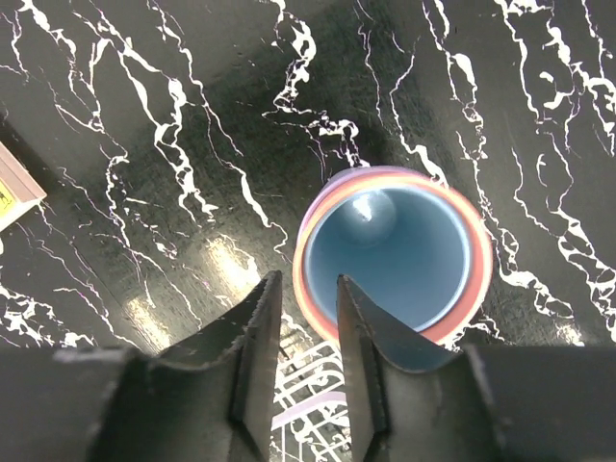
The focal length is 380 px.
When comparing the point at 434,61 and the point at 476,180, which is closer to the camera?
the point at 434,61

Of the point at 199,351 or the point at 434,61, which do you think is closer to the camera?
the point at 199,351

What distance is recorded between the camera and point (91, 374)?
0.033 metres

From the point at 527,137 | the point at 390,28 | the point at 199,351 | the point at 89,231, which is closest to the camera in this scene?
the point at 199,351

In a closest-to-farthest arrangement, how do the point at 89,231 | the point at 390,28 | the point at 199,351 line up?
the point at 199,351
the point at 390,28
the point at 89,231

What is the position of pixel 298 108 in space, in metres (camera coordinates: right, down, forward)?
(-0.010, -0.100, 0.298)

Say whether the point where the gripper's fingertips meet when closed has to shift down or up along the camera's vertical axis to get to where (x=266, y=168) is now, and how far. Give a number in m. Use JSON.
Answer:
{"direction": "up", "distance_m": 0.074}

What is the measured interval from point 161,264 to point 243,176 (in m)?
0.109

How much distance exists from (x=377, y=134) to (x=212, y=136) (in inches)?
5.26

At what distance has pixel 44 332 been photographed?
355 millimetres

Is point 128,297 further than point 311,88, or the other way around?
point 128,297

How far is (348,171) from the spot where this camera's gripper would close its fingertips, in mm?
180

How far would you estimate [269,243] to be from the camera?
32.9 centimetres

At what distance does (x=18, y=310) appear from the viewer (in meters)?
0.349

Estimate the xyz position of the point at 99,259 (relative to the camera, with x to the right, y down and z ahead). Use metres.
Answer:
(-0.190, 0.022, 0.334)

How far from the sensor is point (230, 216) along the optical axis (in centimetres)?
32.3

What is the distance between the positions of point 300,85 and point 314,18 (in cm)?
4.8

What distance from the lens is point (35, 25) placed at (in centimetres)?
28.2

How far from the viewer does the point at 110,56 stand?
28.8 centimetres

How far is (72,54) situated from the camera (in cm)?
28.7

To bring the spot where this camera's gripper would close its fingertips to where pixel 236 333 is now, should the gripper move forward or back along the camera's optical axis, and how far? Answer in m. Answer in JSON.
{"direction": "back", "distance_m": 0.062}

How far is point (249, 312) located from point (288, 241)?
0.228 meters

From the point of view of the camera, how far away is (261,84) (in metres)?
0.293

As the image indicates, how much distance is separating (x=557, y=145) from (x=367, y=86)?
0.538 ft

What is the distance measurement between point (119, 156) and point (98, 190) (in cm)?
3.6

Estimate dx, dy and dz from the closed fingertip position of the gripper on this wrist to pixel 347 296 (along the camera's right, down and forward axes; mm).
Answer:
(13, -1, -34)

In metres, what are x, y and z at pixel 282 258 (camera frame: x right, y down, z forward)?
(-0.026, 0.020, 0.333)
